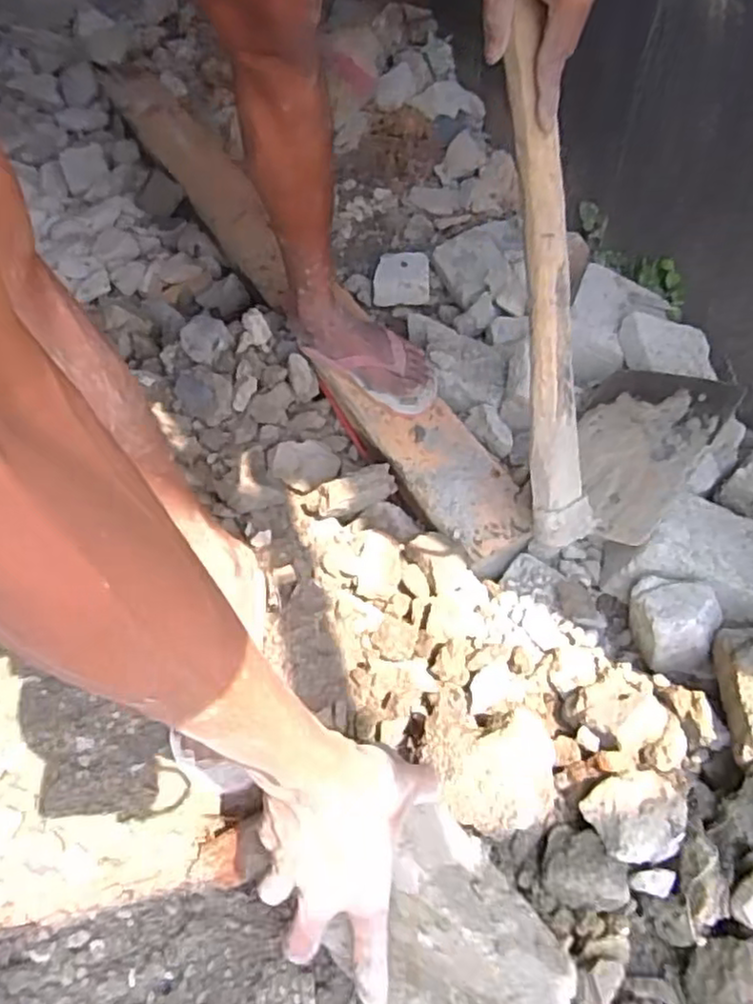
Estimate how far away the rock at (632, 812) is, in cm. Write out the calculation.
Endpoints: (579, 810), (687, 810)
Actual size ≈ 8.6 cm
Size in the image = 687 - 579 = 108 px
Focal length ≈ 680 px
Depth = focal length * actual size / size in the image = 680 * 8.6 / 108 = 54.1 cm
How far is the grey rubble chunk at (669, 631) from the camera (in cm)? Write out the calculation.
Endpoints: (675, 580), (675, 676)
Actual size ≈ 10.2 cm
Size in the image = 676 - 580 = 96 px
Depth = focal length * actual size / size in the image = 680 * 10.2 / 96 = 72.2 cm
